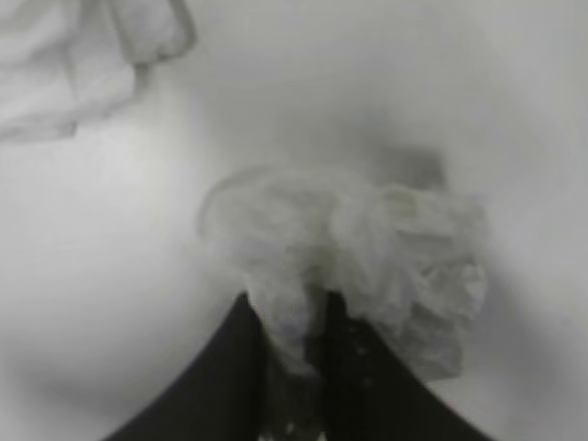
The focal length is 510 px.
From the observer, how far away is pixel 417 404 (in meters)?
0.077

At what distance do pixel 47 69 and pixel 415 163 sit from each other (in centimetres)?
8.2

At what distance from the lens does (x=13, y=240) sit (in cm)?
11.4

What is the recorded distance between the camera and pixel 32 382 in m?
0.122

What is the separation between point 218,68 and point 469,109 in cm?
5.9

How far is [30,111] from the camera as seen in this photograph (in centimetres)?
10.3

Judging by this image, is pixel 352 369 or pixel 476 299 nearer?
pixel 352 369

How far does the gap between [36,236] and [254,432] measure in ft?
0.207

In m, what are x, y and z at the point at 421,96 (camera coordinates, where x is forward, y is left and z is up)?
(0.119, -0.029, 0.029)

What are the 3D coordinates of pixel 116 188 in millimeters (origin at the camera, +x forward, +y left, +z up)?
(114, 39, 7)

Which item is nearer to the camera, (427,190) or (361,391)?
(361,391)

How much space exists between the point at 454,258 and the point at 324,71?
0.051m

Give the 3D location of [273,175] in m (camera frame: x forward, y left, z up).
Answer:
(0.117, 0.005, 0.010)

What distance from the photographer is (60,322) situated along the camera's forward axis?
0.119 metres

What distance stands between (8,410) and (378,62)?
118 millimetres

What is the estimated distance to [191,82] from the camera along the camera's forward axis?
111mm

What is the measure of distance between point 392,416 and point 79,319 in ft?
0.257

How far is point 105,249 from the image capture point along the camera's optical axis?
11.7 cm

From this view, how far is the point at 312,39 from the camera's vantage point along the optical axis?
0.370ft

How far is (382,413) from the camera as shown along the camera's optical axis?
7.5cm

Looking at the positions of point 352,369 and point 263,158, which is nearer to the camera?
point 352,369
